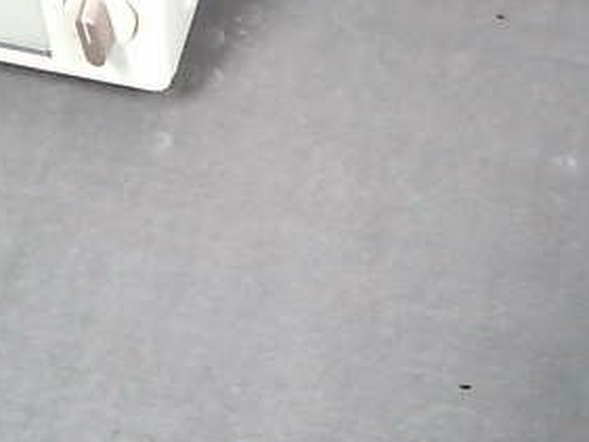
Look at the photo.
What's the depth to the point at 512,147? 54.7 centimetres
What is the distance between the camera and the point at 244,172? 52.3 centimetres
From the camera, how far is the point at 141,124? 53.4 centimetres
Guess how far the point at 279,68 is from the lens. 56.3 centimetres
